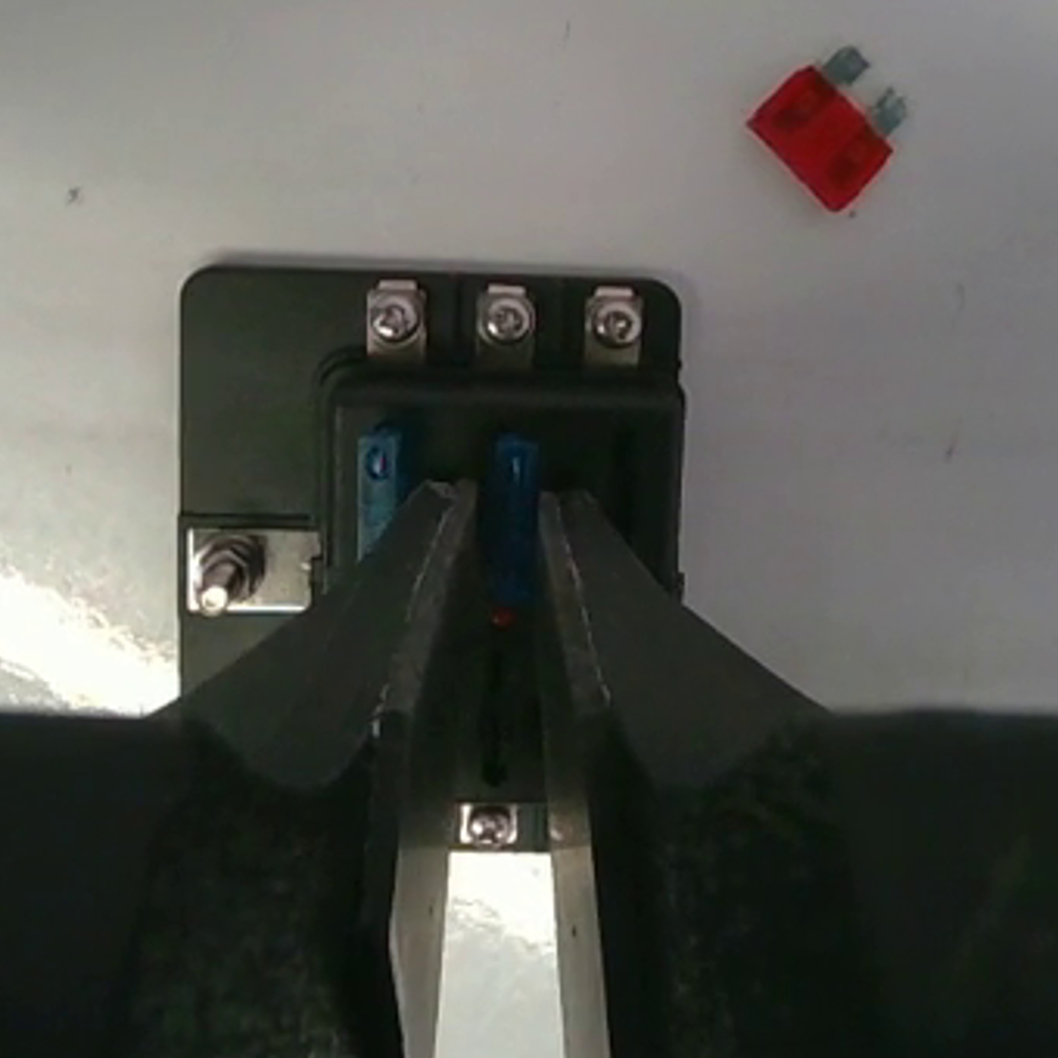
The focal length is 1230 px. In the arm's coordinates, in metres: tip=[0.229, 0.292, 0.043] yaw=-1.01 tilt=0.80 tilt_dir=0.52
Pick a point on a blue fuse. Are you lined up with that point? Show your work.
Blue fuse: at (521, 465)
Where the gripper would land if lowered vertically: (478, 500)
Gap right in the image ≈ 0.005 m
Gap up in the image ≈ 0.005 m
Image right, in the arm's axes = (cos(yaw), sin(yaw)) = (cos(-1.01), sin(-1.01)) = (0.532, -0.847)
Image up, in the arm's axes = (-sin(yaw), cos(yaw)) = (0.847, 0.532)
Move = gap right · image right + gap up · image up = 0.005 · (0.532, -0.847) + 0.005 · (0.847, 0.532) = (0.007, -0.002) m
Target = tip + move = (0.229, 0.292) + (0.007, -0.002) = (0.236, 0.290) m
Distance to move = √(0.007² + (-0.002)²) = 0.007 m
Lined up (within 0.02 m)? 0.007 < 0.02, so yes
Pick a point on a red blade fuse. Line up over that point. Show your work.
Red blade fuse: at (832, 122)
Where the gripper would land if lowered vertically: (478, 500)
Gap right in the image ≈ 0.051 m
Gap up in the image ≈ 0.051 m
Image right, in the arm's axes = (cos(yaw), sin(yaw)) = (cos(-1.01), sin(-1.01)) = (0.532, -0.847)
Image up, in the arm's axes = (-sin(yaw), cos(yaw)) = (0.847, 0.532)
Move = gap right · image right + gap up · image up = 0.051 · (0.532, -0.847) + 0.051 · (0.847, 0.532) = (0.070, -0.016) m
Target = tip + move = (0.229, 0.292) + (0.070, -0.016) = (0.299, 0.276) m
Distance to move = √(0.070² + (-0.016)²) = 0.072 m
Already lined up (within 0.02 m)? 0.072 ≥ 0.02, so no
